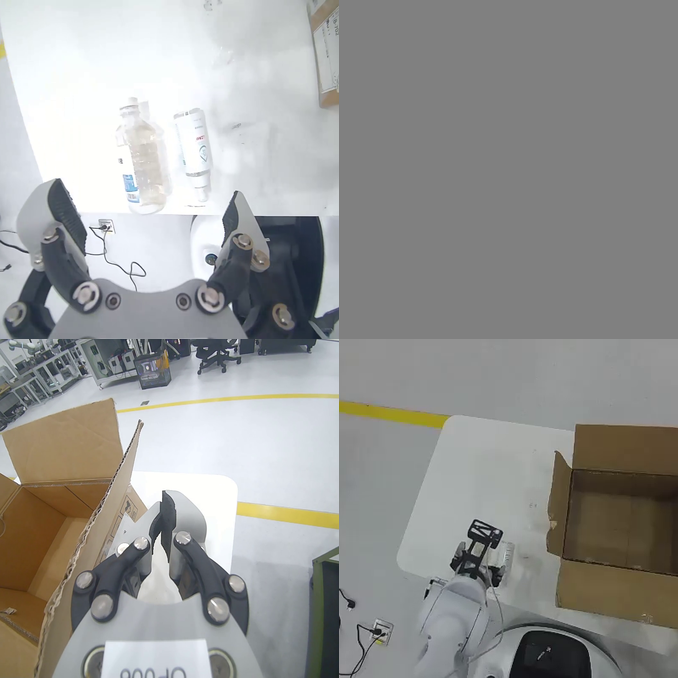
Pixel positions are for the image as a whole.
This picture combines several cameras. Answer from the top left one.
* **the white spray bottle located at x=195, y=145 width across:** 42 millimetres
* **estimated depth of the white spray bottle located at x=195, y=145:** 235 millimetres
